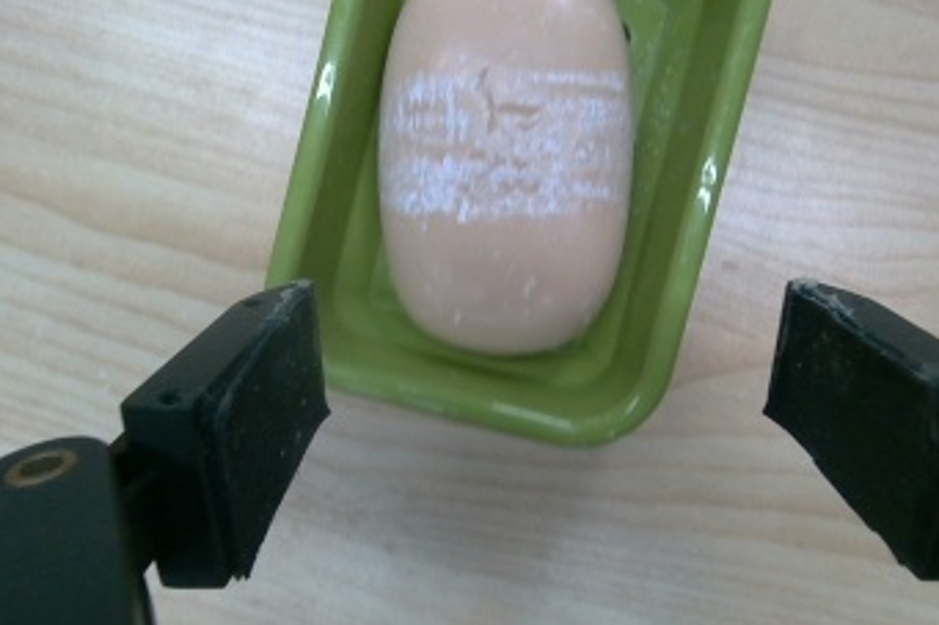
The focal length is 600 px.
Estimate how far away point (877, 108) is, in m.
0.16
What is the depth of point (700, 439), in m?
0.17
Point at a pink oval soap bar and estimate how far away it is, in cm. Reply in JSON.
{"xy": [508, 155], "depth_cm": 12.5}
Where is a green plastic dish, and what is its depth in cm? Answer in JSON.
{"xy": [315, 202], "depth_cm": 13.2}
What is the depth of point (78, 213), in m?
0.17
